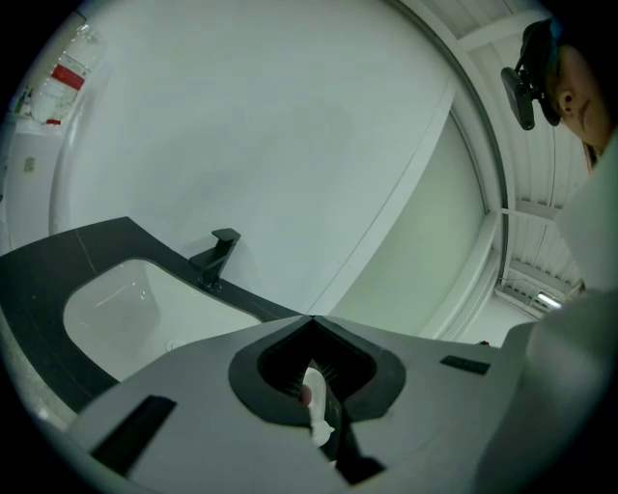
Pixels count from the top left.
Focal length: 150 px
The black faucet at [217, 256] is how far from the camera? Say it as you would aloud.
thirty-three centimetres

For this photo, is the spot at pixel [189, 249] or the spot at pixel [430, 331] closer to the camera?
the spot at pixel [189, 249]

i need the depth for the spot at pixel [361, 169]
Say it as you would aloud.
forty-five centimetres

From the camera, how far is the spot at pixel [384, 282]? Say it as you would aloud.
eighty-six centimetres

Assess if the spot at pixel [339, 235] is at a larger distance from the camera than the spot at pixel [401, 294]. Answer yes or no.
no

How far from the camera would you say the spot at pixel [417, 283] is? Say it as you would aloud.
ninety-seven centimetres

